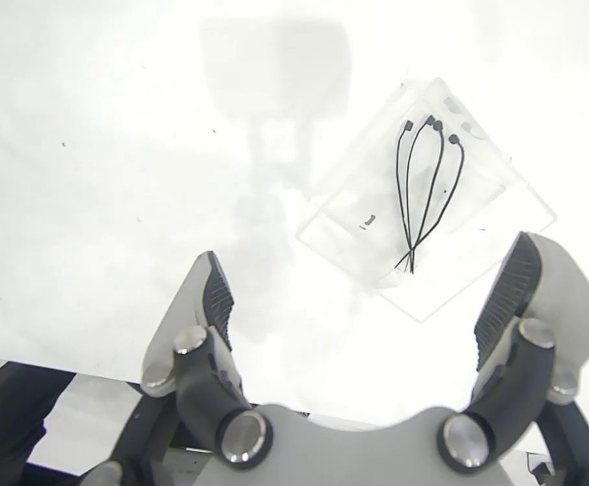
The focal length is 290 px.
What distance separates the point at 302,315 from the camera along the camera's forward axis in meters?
0.224

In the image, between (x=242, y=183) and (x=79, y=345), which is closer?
(x=242, y=183)

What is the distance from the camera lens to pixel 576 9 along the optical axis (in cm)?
10.6

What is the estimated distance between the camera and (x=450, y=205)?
0.163 meters

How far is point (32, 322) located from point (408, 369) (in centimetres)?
28.6

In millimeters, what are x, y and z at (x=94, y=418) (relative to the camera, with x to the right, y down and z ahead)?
(-851, 779, 1559)

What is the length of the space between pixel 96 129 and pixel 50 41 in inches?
1.51

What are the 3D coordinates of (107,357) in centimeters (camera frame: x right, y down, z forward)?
(-13.9, 8.9, 26.9)

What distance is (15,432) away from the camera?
0.696m

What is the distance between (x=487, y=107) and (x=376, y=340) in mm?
183

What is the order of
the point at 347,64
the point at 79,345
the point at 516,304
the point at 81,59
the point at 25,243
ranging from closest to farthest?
the point at 516,304 → the point at 347,64 → the point at 81,59 → the point at 25,243 → the point at 79,345

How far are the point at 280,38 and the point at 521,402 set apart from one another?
0.163m

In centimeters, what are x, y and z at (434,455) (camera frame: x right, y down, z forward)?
(2.6, 4.0, 5.1)

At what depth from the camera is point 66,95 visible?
6.59 inches

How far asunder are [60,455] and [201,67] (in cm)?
223.0

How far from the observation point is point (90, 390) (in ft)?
4.742

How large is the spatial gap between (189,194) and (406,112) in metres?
0.132

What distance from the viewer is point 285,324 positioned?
0.757 ft

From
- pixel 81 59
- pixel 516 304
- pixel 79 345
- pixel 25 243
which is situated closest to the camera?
pixel 516 304

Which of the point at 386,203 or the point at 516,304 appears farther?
the point at 386,203

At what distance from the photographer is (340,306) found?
0.705ft

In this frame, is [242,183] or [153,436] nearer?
[153,436]

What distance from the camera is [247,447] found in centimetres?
5.7
